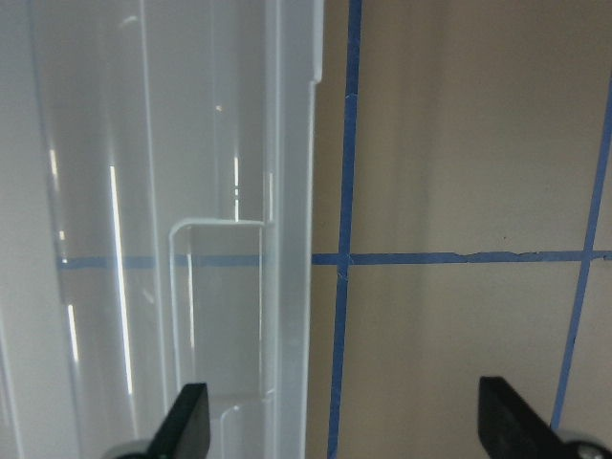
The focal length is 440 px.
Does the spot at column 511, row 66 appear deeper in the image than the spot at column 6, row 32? yes
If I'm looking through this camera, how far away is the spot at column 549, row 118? about 38.3 cm
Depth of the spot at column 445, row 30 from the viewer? about 35.1 cm
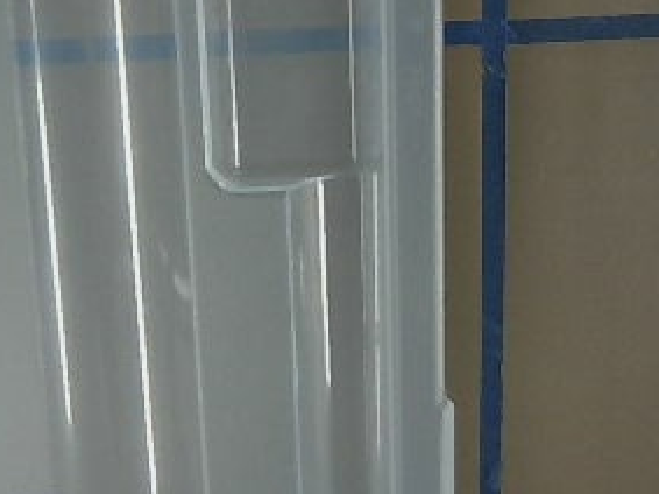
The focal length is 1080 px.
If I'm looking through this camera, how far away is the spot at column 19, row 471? about 47.7 cm
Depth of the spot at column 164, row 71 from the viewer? about 42.8 cm
